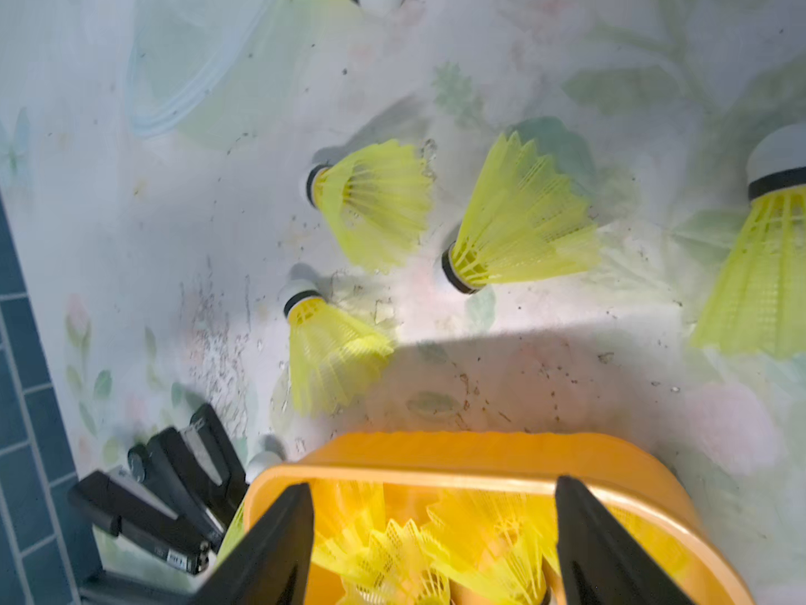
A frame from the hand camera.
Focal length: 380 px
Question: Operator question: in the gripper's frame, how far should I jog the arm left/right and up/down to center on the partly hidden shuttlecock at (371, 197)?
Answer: Shift 29 mm left and 32 mm up.

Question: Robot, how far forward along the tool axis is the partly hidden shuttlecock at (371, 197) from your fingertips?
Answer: Estimated 146 mm.

